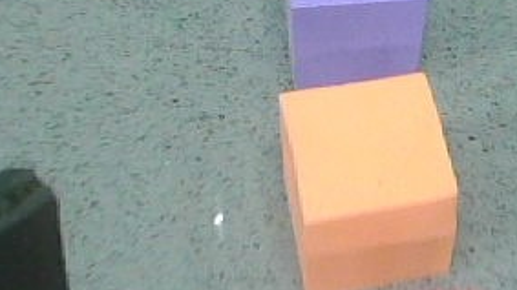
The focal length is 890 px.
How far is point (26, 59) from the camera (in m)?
0.437
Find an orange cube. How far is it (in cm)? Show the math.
Location: (371, 186)
Endpoints: (352, 82), (389, 281)
Size in pixels = sqrt((389 - 352)**2 + (281 - 82)**2) = 202 px
Actual size ~ 7.9 cm
Distance from the camera = focal length * actual size / size in pixels = 890 * 7.9 / 202 = 34.8 cm
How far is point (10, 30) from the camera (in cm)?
45.0
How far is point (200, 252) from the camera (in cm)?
37.1
